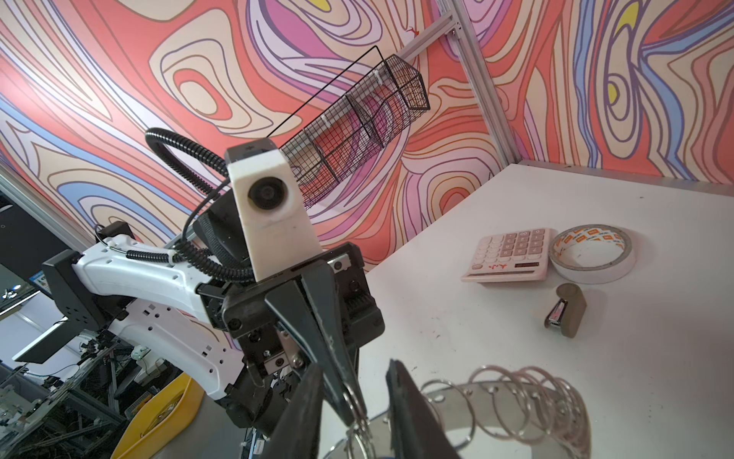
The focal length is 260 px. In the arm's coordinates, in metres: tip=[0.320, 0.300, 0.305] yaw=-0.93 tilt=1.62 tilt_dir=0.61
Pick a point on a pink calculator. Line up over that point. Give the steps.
Pink calculator: at (512, 254)
Spot straight below the gripper: below the picture
Gap right in the picture ≈ 0.166 m
Gap up in the picture ≈ 0.319 m
Picture right, in the arm's axes = (cos(yaw), sin(yaw)) = (cos(-0.93), sin(-0.93)) = (0.598, -0.802)
Picture up, in the arm's axes = (-sin(yaw), cos(yaw)) = (0.802, 0.598)
Move = gap right · picture right + gap up · picture up = 0.166 · (0.598, -0.802) + 0.319 · (0.802, 0.598) = (0.355, 0.058) m
New position = tip + move = (0.320, 0.300) + (0.355, 0.058) = (0.675, 0.358) m
Length of the move = √(0.355² + 0.058²) = 0.360 m
Lined up before moving (within 0.02 m)? 0.360 ≥ 0.02, so no
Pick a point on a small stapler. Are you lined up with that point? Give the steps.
Small stapler: at (568, 306)
Spot straight below the gripper: below the picture
Gap right in the picture ≈ 0.163 m
Gap up in the picture ≈ 0.192 m
Picture right, in the arm's axes = (cos(yaw), sin(yaw)) = (cos(-0.93), sin(-0.93)) = (0.598, -0.802)
Picture up, in the arm's axes = (-sin(yaw), cos(yaw)) = (0.802, 0.598)
Move = gap right · picture right + gap up · picture up = 0.163 · (0.598, -0.802) + 0.192 · (0.802, 0.598) = (0.251, -0.016) m
New position = tip + move = (0.320, 0.300) + (0.251, -0.016) = (0.571, 0.284) m
Length of the move = √(0.251² + (-0.016)²) = 0.252 m
Lined up (within 0.02 m)? 0.252 ≥ 0.02, so no
